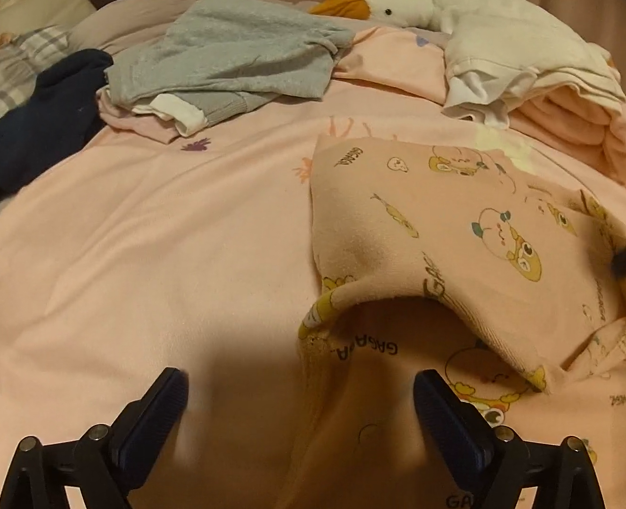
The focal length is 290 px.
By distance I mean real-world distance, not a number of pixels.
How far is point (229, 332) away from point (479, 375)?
0.319ft

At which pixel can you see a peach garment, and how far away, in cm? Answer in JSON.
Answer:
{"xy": [457, 232], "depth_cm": 13.2}

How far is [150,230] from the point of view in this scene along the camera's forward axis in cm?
13.8

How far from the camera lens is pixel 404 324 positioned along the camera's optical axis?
0.100m

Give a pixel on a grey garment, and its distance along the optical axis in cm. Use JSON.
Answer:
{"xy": [226, 57], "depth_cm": 23.8}

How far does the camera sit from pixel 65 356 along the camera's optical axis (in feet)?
0.299

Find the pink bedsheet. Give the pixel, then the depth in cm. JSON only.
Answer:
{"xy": [136, 260], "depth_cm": 12.5}

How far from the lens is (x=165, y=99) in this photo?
0.218m

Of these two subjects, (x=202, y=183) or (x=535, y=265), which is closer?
(x=535, y=265)

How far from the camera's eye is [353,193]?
12.9 cm

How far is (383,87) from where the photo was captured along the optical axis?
0.960 ft

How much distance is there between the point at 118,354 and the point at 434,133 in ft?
0.826

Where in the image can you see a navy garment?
(28, 124)

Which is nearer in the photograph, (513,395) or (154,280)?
(513,395)

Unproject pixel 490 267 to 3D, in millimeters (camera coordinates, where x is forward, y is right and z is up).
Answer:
(118, 84, -4)

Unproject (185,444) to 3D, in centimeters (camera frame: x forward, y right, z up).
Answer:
(7.7, -4.4, -6.4)

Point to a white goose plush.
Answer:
(386, 5)

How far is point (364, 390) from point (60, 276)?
171mm

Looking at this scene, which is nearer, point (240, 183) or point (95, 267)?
point (95, 267)

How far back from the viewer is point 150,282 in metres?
0.118

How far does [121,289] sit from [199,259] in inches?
1.64

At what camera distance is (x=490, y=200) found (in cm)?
15.5
